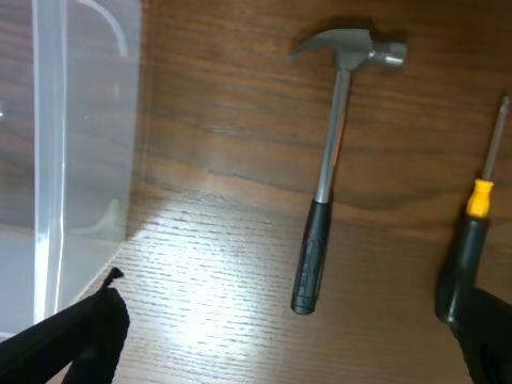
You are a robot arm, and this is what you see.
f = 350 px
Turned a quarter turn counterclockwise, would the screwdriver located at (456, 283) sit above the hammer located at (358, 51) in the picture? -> yes
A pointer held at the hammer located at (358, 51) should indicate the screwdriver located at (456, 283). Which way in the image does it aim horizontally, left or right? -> right
